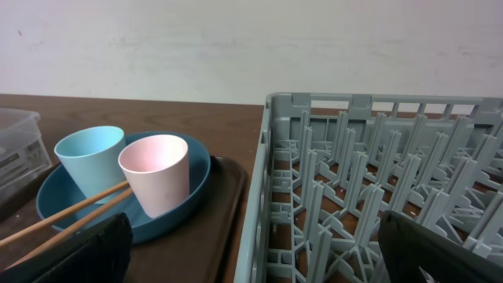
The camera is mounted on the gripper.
How far forward along the approach axis does the pinkish-white cup at <154, 157> sit relative to the gripper's fingertips? (Unit: centimetres) Answer in a sentence.
=> Ignoring sideways offset, the pinkish-white cup at <154, 157> is ahead of the fingertips along the gripper's axis by 20.3cm.
gripper pushed 10cm where it points... still short of the plate at <60, 193>? Answer yes or no.
=> yes
How far is the plate at <60, 193> laterally from where the fingertips are? (Unit: centimetres) Answer in a sentence.
=> Compared with the fingertips, the plate at <60, 193> sits off to the side by 23.2cm left.
Q: lateral offset of the pinkish-white cup at <154, 157> from the end effector's fingertips. (Unit: centimetres) Answer in a sentence.
=> The arm's lateral step to align the jaws with the pinkish-white cup at <154, 157> is 11.8cm left.
